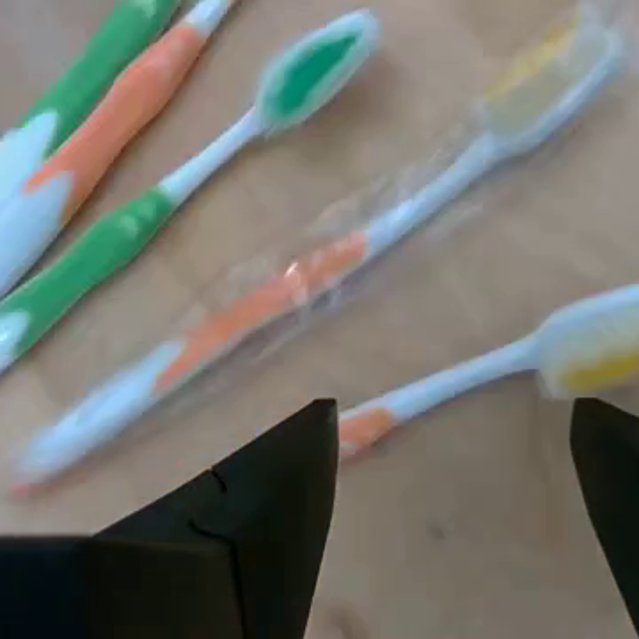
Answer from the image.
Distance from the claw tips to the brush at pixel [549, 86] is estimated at 7.2 centimetres.
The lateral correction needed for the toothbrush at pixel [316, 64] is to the left.
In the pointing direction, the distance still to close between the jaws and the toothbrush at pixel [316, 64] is 4.1 centimetres.
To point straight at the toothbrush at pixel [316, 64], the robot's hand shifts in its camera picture up.
